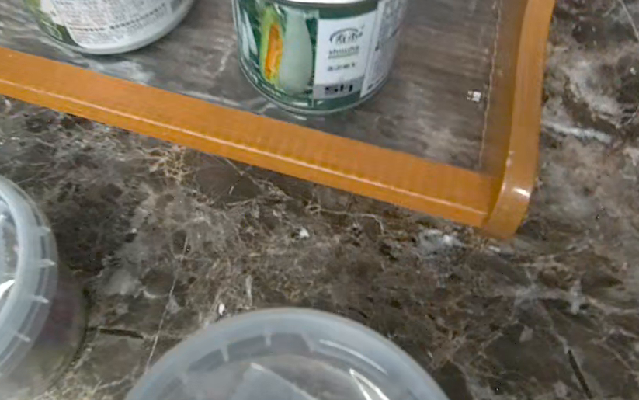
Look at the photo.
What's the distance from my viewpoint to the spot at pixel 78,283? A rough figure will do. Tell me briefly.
8 in from the camera.
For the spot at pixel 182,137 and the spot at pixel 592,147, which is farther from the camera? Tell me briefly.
The spot at pixel 592,147 is more distant.
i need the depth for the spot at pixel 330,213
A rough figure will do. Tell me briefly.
The camera is 9 in from the spot at pixel 330,213.
